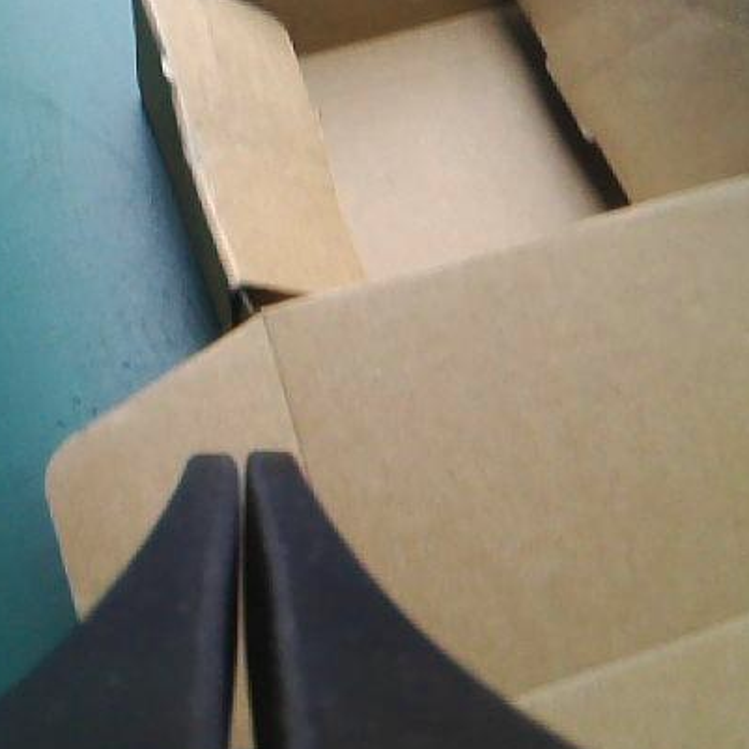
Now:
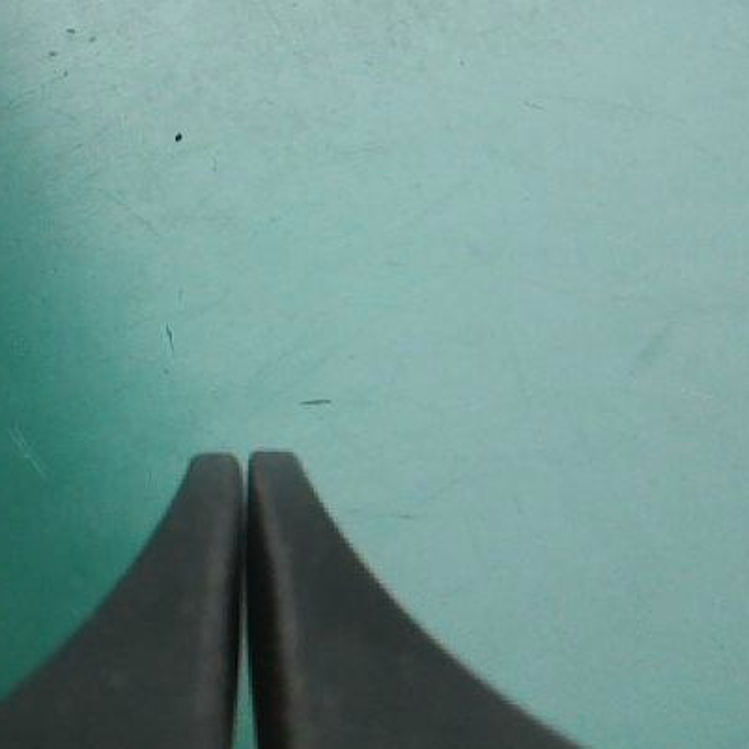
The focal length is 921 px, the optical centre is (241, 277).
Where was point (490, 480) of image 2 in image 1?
out of view
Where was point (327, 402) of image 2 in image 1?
out of view
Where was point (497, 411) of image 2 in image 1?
out of view
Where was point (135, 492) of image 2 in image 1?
out of view
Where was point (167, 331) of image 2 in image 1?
hidden
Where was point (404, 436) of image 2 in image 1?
out of view
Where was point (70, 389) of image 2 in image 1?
out of view
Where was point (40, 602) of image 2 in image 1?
out of view
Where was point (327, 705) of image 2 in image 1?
on the gripper
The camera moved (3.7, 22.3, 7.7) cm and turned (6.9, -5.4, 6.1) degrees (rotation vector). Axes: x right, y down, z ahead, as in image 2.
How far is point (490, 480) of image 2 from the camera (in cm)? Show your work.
Match in image 1: out of view, so can't triangulate
Depth ≈ 25.6 cm
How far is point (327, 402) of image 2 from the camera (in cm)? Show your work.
Match in image 1: out of view, so can't triangulate
Depth ≈ 27.3 cm
